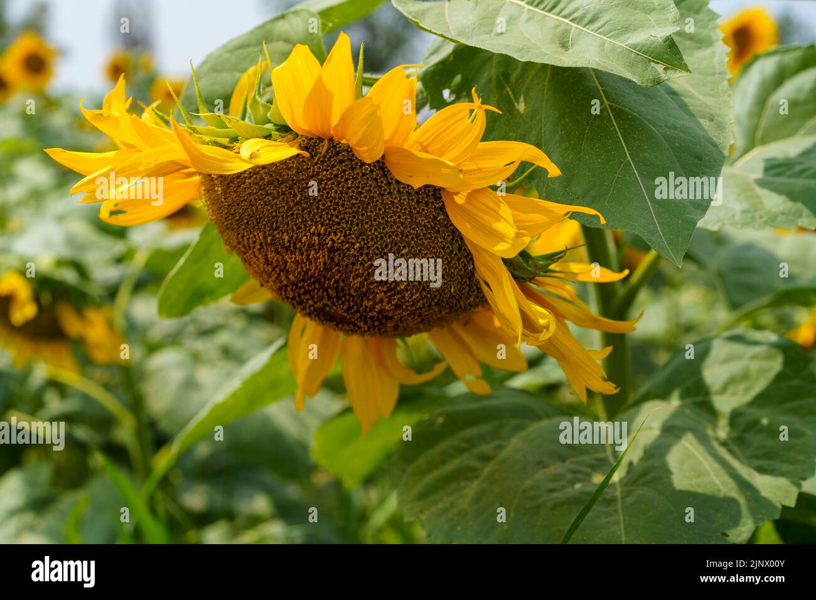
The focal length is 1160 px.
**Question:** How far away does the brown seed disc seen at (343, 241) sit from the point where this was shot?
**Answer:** Approximately 56.4 cm

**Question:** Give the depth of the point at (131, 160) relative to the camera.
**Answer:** Approximately 56.7 cm

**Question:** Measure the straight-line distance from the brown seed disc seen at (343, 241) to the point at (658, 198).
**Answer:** Approximately 15.0 cm

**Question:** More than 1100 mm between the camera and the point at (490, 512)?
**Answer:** Nope

